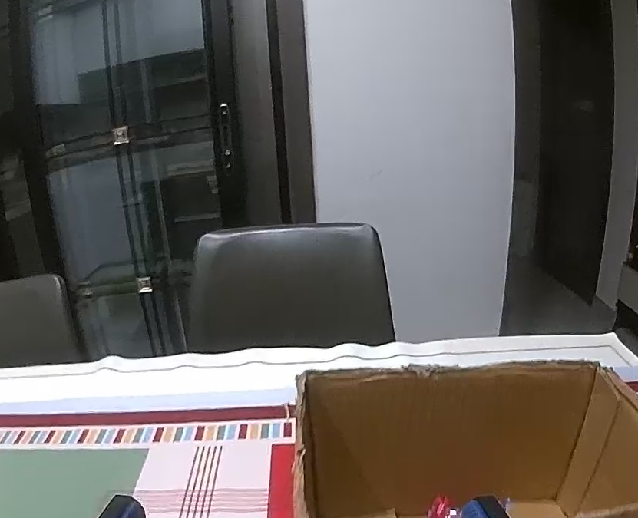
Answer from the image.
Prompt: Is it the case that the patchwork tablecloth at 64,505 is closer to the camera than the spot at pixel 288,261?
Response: yes

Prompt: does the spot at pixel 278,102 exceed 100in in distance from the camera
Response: no

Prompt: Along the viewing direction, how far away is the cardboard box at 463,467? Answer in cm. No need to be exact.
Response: Roughly 33cm from the viewpoint.

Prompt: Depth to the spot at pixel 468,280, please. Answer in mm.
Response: Looks like 1418mm.

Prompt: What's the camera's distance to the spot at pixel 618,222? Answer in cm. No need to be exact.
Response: That's 228cm.

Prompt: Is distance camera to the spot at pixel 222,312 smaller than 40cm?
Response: no

